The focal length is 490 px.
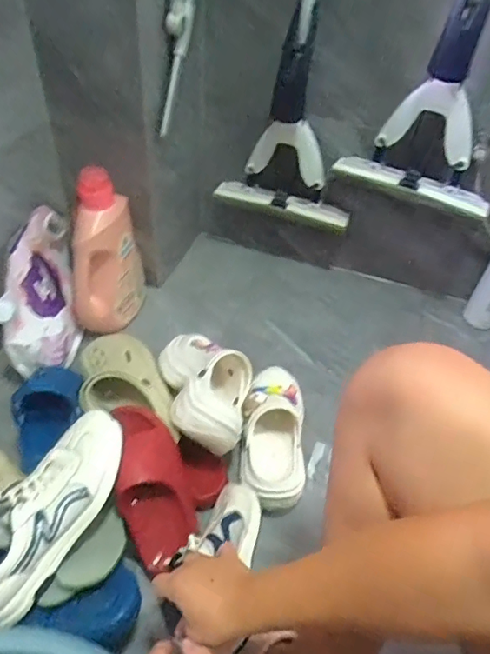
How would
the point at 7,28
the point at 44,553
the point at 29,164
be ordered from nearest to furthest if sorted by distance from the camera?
the point at 44,553 < the point at 7,28 < the point at 29,164

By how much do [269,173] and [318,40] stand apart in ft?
0.919

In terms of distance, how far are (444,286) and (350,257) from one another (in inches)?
9.09

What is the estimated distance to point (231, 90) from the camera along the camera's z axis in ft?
3.407

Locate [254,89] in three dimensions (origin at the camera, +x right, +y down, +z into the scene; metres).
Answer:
(0.020, -0.483, 1.001)

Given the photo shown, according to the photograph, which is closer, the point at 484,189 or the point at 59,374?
the point at 59,374

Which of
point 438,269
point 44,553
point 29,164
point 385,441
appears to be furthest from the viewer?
point 438,269

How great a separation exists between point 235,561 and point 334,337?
25.82 inches

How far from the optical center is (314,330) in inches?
43.04

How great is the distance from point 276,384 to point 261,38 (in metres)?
0.639

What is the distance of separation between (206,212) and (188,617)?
99.5 centimetres

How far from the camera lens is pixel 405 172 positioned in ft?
3.278

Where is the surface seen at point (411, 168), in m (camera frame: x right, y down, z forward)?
(0.343, -0.327, 1.015)

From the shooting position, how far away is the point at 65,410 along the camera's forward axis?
2.623 ft

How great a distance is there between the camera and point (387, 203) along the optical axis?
1023 mm

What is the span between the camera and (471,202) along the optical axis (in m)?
0.958

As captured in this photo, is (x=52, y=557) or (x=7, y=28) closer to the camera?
(x=52, y=557)

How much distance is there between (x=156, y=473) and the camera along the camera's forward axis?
71.0cm

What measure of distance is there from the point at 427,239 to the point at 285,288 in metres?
0.332

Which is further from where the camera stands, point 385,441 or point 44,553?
point 44,553

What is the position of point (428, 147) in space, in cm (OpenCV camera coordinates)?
(35.6, -34.8, 95.4)

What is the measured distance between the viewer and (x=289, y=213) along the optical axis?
113.5cm

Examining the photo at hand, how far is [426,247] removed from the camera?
3.575 feet
